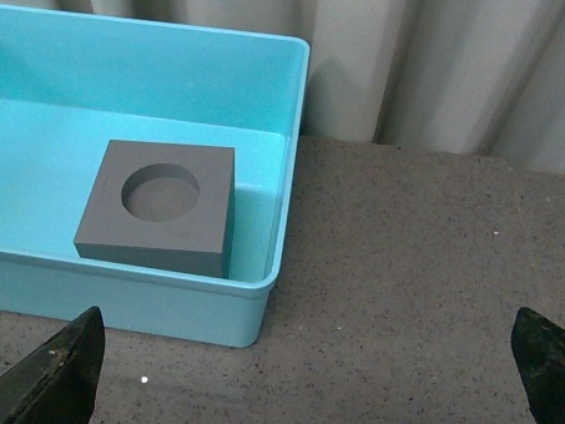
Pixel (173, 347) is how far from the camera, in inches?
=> About 13in.
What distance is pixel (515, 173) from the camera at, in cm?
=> About 47cm.
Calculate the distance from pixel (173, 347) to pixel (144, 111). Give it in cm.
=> About 24cm.
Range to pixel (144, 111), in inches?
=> About 19in.
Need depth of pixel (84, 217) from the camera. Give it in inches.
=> About 12in.
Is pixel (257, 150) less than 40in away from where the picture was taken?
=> Yes.
